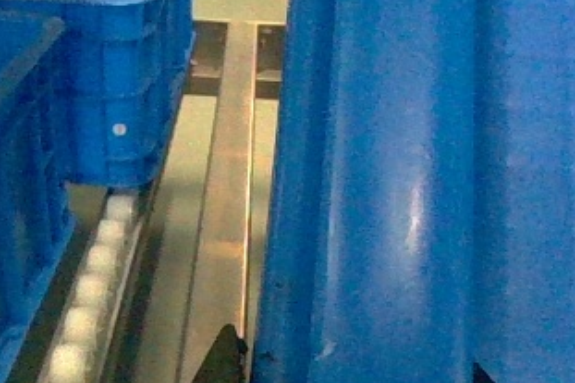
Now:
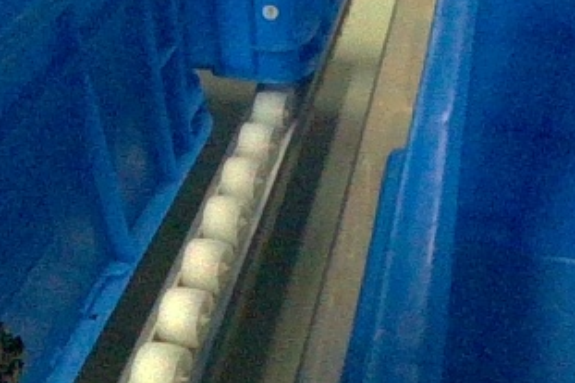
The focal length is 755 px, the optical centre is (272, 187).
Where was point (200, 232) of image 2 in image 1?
[75, 302]
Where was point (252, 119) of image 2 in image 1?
[106, 216]
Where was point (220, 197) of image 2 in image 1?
[89, 275]
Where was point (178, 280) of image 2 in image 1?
[62, 339]
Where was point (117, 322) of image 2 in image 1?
[17, 372]
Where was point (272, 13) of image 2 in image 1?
[121, 130]
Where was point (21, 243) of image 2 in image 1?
out of view
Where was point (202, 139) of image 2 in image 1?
[68, 233]
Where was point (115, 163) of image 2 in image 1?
[12, 241]
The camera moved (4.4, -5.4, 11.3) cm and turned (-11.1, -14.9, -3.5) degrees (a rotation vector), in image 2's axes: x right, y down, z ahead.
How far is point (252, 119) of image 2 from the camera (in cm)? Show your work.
Match in image 1: (106, 216)
Lens distortion: small
Without the rotation = (106, 216) rotated by (11.1, 14.9, 3.5) degrees = (308, 65)
Parallax in x = 308 − 252 = 56 px
Pixels from centre = 308 − 272 = 36 px
Depth = (focal length × move right − pixels from centre × move ahead) / parallax = (755 × 4.4 − 36 × 11.3) / 56 = (3322 − 406.8) / 56 = 2915.2 / 56 = 52.1 cm
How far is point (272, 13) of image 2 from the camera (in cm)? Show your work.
Match in image 1: (121, 130)
Lens distortion: small
Without the rotation = (121, 130) rotated by (11.1, 14.9, 3.5) degrees = (326, -23)
Parallax in x = 326 − 272 = 54 px
Pixels from centre = 326 − 272 = 54 px
Depth = (focal length × move right − pixels from centre × move ahead) / parallax = (755 × 4.4 − 54 × 11.3) / 54 = (3322 − 610.2) / 54 = 2711.8 / 54 = 50.2 cm
